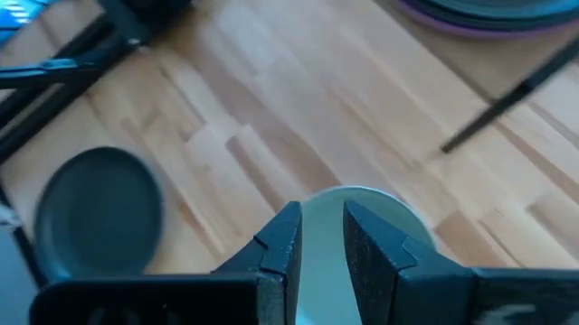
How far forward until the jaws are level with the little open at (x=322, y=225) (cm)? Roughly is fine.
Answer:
Approximately 21 centimetres.
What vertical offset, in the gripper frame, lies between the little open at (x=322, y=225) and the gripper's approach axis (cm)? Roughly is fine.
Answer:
Roughly 14 centimetres down.
